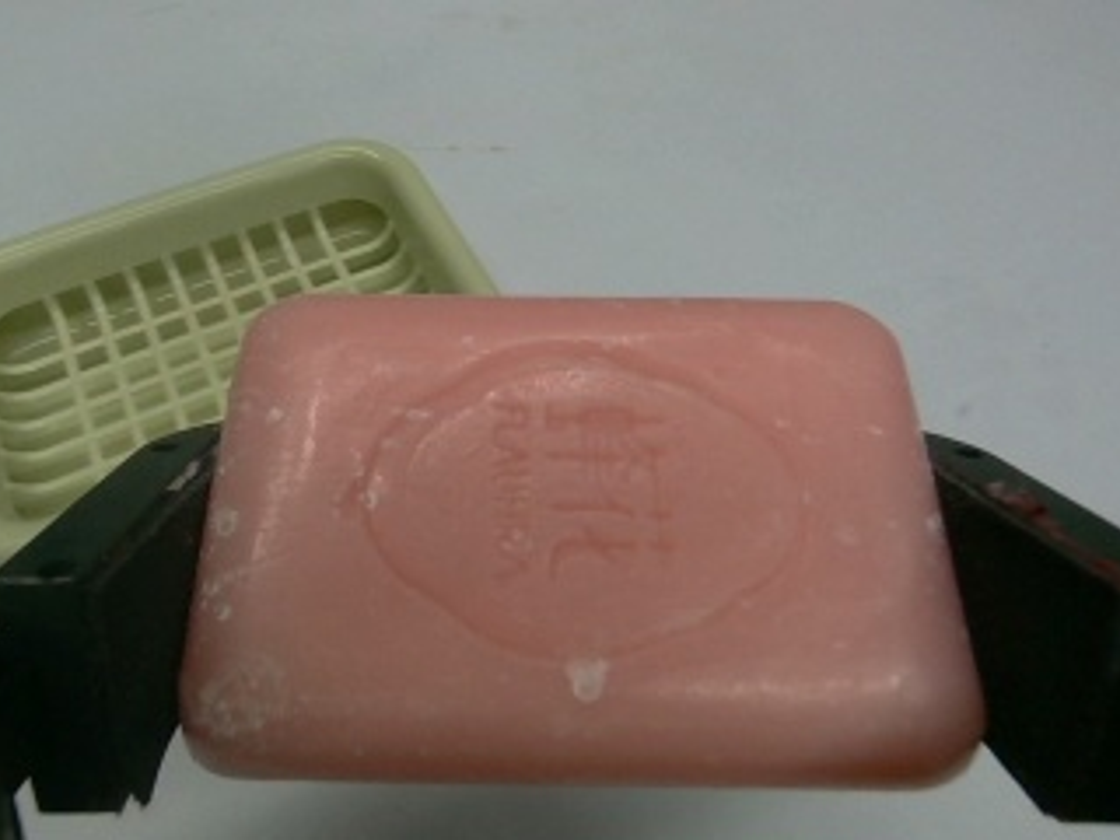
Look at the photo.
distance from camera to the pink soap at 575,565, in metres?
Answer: ~0.064 m
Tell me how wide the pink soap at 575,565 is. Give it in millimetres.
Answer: ~42 mm
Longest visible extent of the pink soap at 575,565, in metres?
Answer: ~0.066 m
